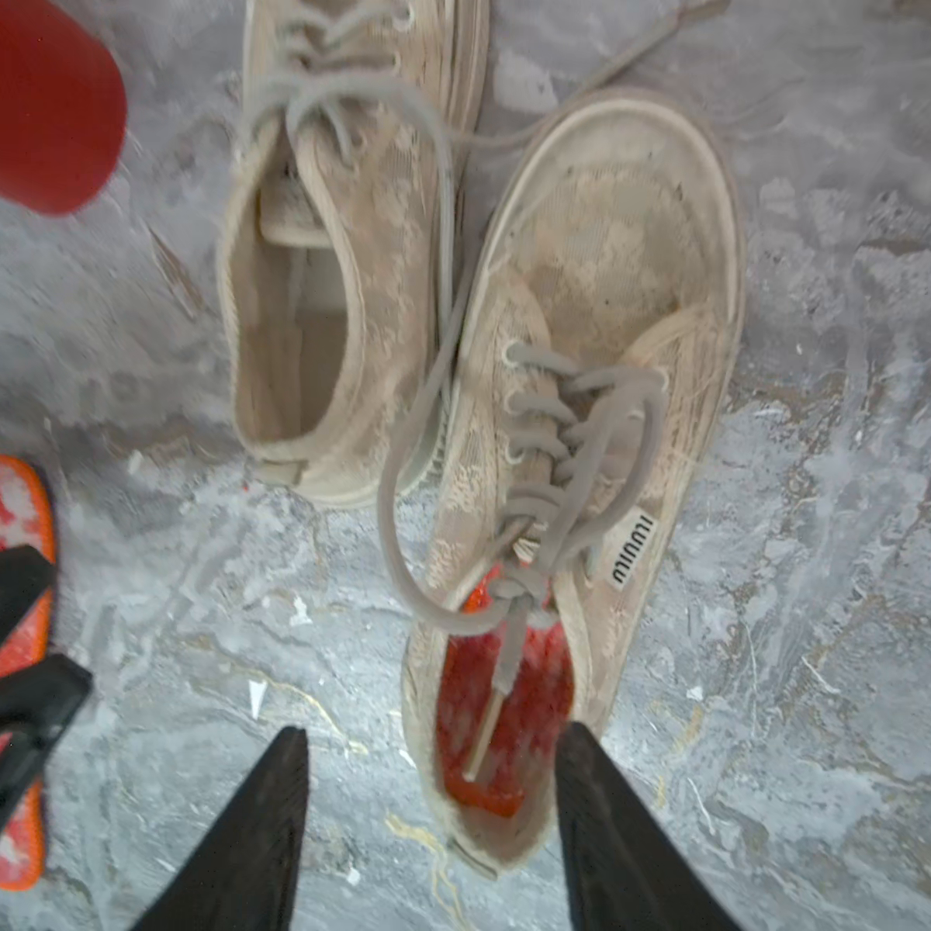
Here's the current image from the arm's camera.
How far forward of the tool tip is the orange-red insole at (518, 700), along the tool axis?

55 millimeters.

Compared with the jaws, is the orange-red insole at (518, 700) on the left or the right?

Right.

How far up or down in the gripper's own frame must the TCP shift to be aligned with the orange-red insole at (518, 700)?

51 millimeters down.

